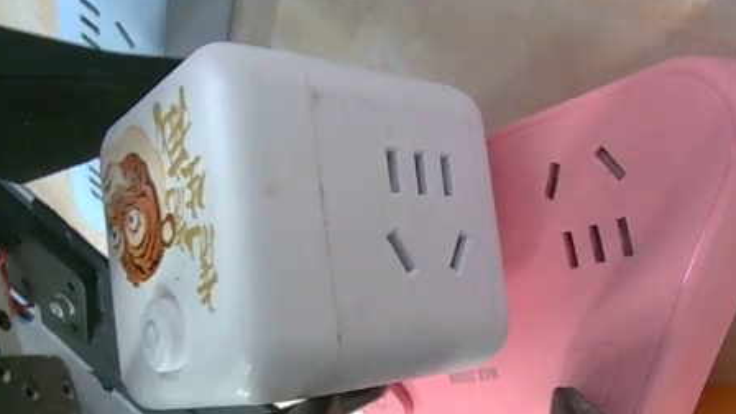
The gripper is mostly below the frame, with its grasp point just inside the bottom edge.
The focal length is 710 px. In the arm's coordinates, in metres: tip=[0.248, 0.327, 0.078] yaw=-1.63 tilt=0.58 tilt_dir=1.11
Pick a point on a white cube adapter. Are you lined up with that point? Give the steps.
White cube adapter: pixel (301, 220)
Spot straight below the gripper: (491, 349)
Error right in the picture ≈ -0.013 m
Error up in the picture ≈ 0.050 m
Picture right, in the arm's axes = (cos(yaw), sin(yaw)) = (cos(-1.63), sin(-1.63)) = (-0.059, -0.998)
Picture up, in the arm's axes = (-sin(yaw), cos(yaw)) = (0.998, -0.059)
Move = error right × picture right + error up × picture up = -0.013 × (-0.059, -0.998) + 0.050 × (0.998, -0.059) = (0.051, 0.010) m
New position = tip + move = (0.248, 0.327) + (0.051, 0.010) = (0.299, 0.337) m
Length of the move = √(0.051² + 0.010²) = 0.052 m
Lined up (within 0.02 m)? 0.052 ≥ 0.02, so no
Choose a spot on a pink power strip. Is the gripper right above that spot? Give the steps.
Pink power strip: pixel (644, 173)
Spot straight below the gripper: (491, 349)
Error right in the picture ≈ 0.025 m
Error up in the picture ≈ 0.048 m
Picture right, in the arm's axes = (cos(yaw), sin(yaw)) = (cos(-1.63), sin(-1.63)) = (-0.059, -0.998)
Picture up, in the arm's axes = (-sin(yaw), cos(yaw)) = (0.998, -0.059)
Move = error right × picture right + error up × picture up = 0.025 × (-0.059, -0.998) + 0.048 × (0.998, -0.059) = (0.046, -0.028) m
New position = tip + move = (0.248, 0.327) + (0.046, -0.028) = (0.294, 0.299) m
Length of the move = √(0.046² + (-0.028)²) = 0.054 m
Lined up (within 0.02 m)? 0.054 ≥ 0.02, so no
